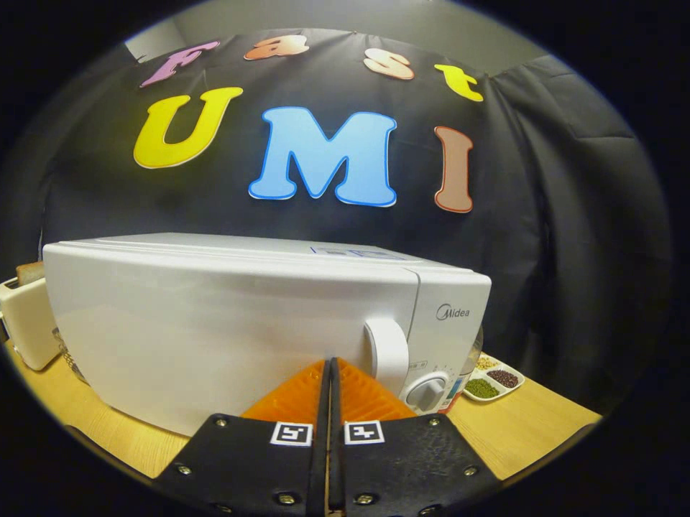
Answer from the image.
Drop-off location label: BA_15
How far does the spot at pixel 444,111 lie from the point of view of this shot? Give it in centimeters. Around 53.5 centimeters.
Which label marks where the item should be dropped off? BA_15
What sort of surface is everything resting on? A light wooden tabletop
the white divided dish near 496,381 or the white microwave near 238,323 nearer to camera The white microwave.
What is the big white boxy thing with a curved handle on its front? It is a microwave oven.
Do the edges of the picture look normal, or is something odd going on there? The edges are dark and rounded, with the curved distortion of a fisheye lens.
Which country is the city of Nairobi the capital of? Nairobi is the capital of Kenya.
